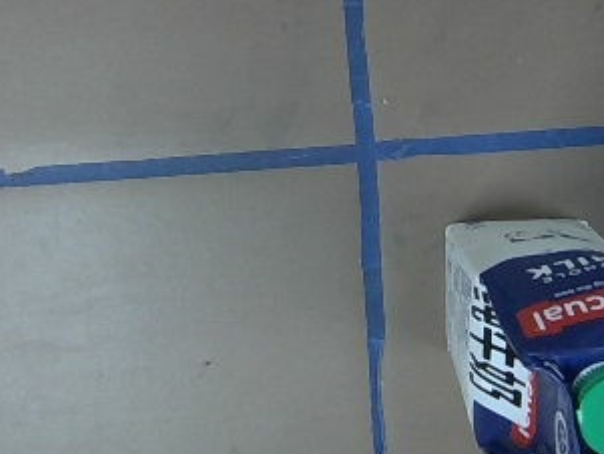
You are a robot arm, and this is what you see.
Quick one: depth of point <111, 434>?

52.9 centimetres

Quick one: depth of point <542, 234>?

41.8 centimetres

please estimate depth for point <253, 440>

52.5 centimetres

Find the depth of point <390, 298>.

50.2 centimetres

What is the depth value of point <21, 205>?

50.2 centimetres

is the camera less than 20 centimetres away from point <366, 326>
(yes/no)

no

